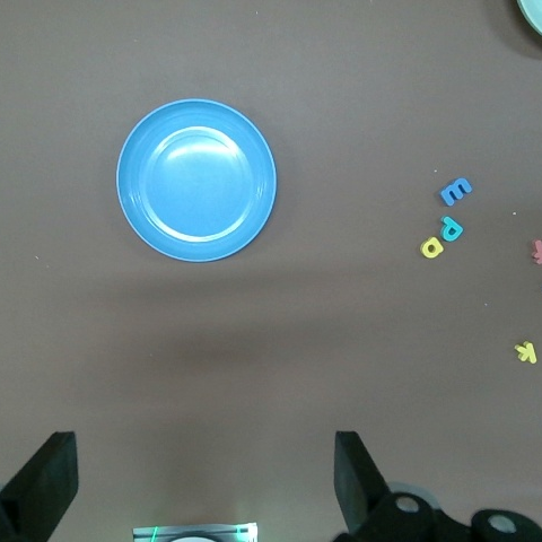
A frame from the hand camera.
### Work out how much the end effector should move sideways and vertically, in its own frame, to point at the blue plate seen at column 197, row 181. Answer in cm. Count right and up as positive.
-3.8, 14.7

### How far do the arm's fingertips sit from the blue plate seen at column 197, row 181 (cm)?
43.2

